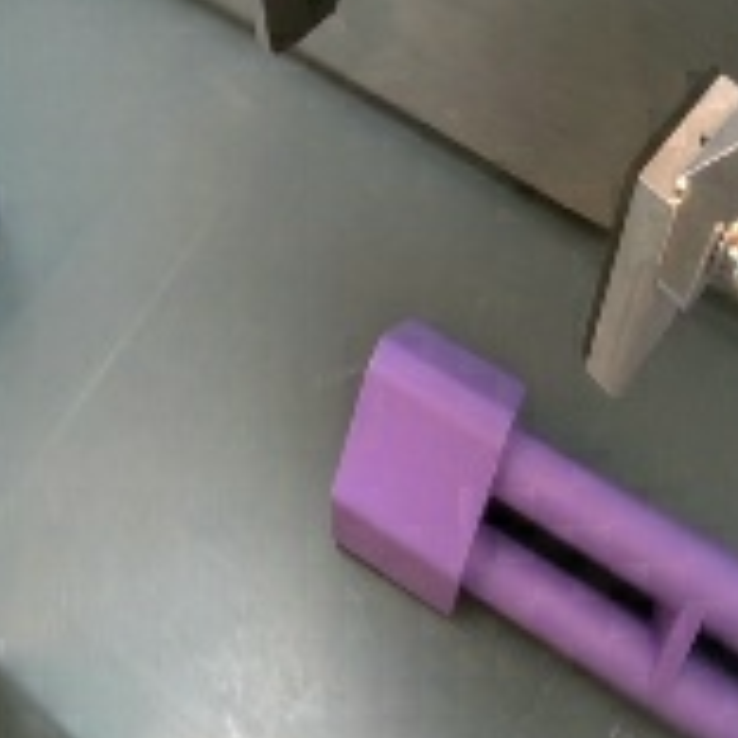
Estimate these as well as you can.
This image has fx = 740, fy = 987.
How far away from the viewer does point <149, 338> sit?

27.1 centimetres

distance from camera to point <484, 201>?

29.4 centimetres

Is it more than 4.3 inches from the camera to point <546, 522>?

Yes

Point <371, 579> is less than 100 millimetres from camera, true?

No

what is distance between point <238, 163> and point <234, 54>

5.3 centimetres

